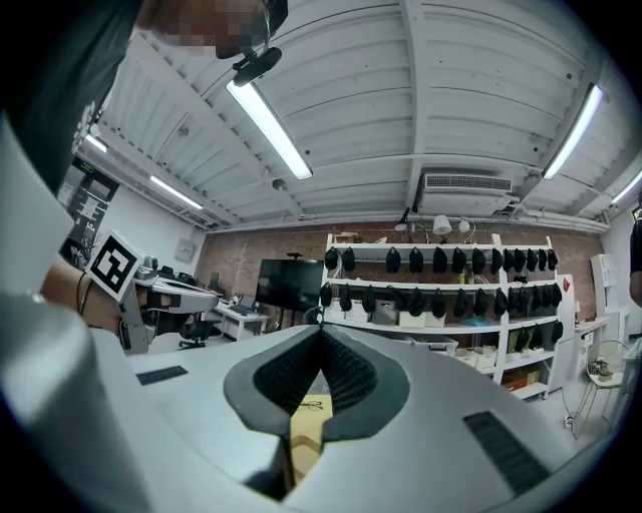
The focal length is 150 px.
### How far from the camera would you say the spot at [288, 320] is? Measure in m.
About 2.32m.

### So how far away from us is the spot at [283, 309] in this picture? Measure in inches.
About 82in.

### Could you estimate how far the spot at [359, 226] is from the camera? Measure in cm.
About 254cm.

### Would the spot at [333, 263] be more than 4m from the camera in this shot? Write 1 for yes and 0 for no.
0

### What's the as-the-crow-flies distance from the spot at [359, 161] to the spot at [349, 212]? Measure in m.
About 1.09m.

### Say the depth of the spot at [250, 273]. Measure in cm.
About 317cm.

